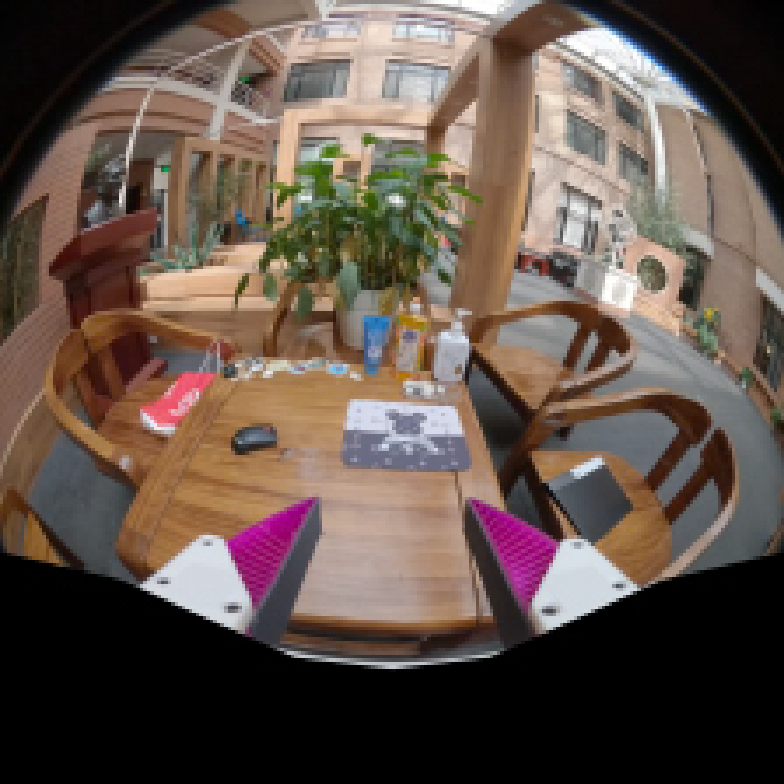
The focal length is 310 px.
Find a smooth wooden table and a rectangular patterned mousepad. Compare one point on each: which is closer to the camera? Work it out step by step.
Smooth wooden table: at (334, 526), depth ≈ 43.9 cm
Rectangular patterned mousepad: at (407, 435), depth ≈ 63.6 cm
Depths: 43.9 < 63.6
Closer to the camera: smooth wooden table
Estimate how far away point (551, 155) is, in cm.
482.2
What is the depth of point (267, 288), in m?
1.226
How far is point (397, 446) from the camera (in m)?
0.608
